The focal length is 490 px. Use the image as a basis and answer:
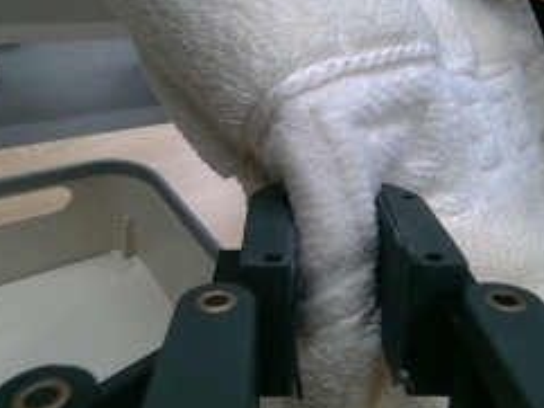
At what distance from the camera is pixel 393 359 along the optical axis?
85 mm

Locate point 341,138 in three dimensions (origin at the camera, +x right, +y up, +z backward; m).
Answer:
(0.013, 0.012, -0.093)

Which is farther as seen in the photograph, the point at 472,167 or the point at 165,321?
the point at 165,321

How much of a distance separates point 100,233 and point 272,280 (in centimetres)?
34.1

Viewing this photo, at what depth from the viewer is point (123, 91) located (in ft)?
6.070

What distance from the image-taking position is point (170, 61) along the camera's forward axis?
9.8 centimetres

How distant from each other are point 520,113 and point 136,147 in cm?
44.1

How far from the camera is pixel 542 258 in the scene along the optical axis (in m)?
0.137

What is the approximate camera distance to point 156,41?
0.096 m

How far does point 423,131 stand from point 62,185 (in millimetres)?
299

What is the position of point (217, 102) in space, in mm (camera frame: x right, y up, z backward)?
(-11, 20, -97)

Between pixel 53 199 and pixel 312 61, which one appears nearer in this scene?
pixel 312 61

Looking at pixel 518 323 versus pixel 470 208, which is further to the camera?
pixel 470 208

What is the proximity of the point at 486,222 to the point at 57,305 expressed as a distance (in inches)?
12.52

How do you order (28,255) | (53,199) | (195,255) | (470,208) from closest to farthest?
(470,208)
(195,255)
(28,255)
(53,199)

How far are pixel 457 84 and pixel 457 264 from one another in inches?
3.46

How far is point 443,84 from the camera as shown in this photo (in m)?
0.122

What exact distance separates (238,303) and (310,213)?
2.9 centimetres

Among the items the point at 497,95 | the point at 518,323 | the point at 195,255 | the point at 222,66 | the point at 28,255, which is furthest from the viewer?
the point at 28,255

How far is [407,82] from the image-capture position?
105 mm

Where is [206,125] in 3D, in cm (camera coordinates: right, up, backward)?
(-1.5, 1.8, -11.3)

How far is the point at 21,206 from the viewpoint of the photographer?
1.433ft

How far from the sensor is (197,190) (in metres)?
0.501
